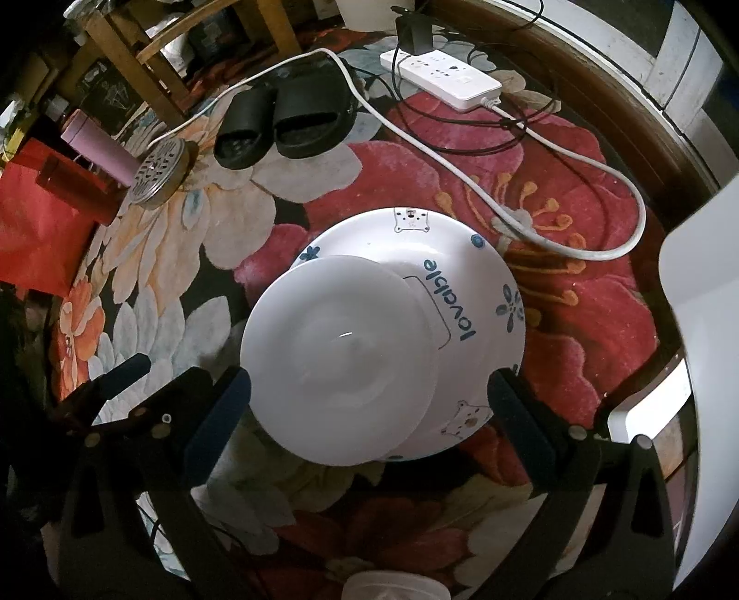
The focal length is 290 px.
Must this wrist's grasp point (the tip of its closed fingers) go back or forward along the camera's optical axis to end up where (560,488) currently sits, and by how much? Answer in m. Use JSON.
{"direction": "back", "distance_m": 0.083}

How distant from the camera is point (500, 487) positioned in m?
0.180

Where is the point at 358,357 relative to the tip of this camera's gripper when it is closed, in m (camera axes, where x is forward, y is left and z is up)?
(0.034, 0.005, -0.001)

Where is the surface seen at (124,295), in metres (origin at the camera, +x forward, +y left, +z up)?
(0.332, 0.382, -0.003)

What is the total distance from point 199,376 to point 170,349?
223mm

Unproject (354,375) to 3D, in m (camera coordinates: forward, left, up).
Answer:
(0.162, 0.006, -0.048)

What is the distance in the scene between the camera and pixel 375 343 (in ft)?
0.525

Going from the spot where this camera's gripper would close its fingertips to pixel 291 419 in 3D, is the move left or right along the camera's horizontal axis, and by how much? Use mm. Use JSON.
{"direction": "left", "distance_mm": 43}

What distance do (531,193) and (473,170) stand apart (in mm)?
70

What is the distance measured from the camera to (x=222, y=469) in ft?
0.778

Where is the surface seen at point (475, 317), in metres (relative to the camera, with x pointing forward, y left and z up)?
(0.205, -0.085, -0.018)

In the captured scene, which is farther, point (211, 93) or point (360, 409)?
point (211, 93)

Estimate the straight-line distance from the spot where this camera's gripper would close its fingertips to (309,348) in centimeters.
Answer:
5.3

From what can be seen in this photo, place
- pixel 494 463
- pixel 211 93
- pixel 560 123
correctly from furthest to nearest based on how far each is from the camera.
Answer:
pixel 211 93 → pixel 560 123 → pixel 494 463

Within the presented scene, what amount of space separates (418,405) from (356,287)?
72mm

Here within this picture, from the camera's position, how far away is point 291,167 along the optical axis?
1.053 ft

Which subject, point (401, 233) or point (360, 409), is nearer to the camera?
point (360, 409)

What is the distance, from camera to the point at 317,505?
20.5 cm

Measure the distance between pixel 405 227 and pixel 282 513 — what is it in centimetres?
29.3

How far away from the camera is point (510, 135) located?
279 mm

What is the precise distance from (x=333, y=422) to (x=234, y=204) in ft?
0.974

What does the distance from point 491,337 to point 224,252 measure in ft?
0.966

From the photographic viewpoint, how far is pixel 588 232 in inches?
9.18

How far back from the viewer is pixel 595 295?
8.43 inches

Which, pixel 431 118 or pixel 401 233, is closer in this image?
pixel 401 233

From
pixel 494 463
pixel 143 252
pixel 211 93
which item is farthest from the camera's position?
pixel 211 93

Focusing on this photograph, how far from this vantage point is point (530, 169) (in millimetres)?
263
